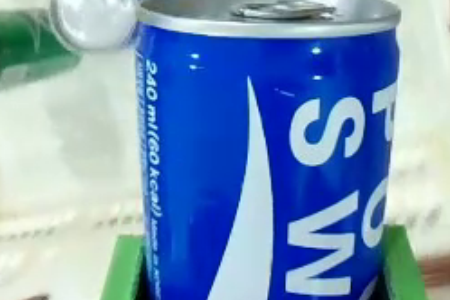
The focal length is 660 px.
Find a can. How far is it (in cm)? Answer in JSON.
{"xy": [266, 244], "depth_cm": 11.0}
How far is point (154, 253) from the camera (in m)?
0.122
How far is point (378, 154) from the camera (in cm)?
11.5
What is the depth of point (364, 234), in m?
0.117
